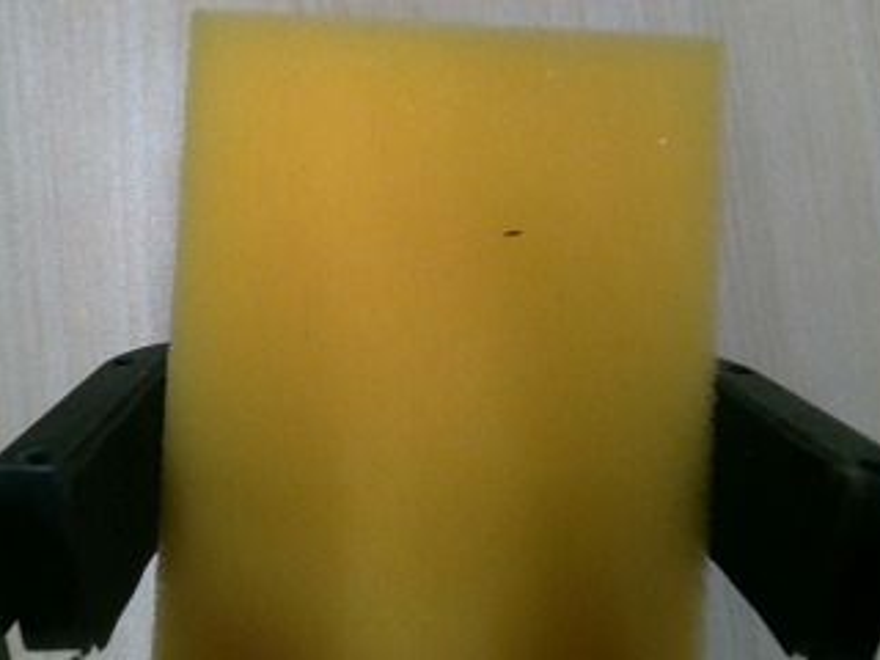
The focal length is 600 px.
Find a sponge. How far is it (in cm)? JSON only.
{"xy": [444, 339], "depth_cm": 6.3}
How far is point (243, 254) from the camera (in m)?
0.06
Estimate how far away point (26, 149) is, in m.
0.11
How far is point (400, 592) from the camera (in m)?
0.06
